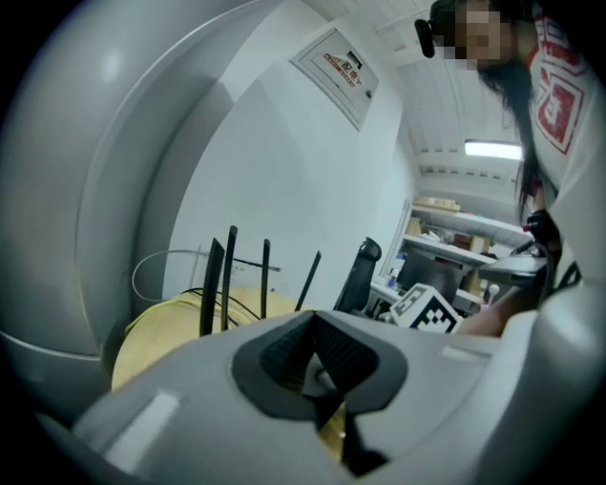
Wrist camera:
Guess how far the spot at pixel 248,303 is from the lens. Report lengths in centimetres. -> 39.8
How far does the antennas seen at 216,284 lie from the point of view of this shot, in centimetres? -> 11.4
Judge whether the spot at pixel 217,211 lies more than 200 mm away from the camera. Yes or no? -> Yes.
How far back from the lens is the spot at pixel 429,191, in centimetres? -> 185.1
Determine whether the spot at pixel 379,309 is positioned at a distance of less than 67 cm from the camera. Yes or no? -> No.
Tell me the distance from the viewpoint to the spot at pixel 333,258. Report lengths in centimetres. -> 75.4
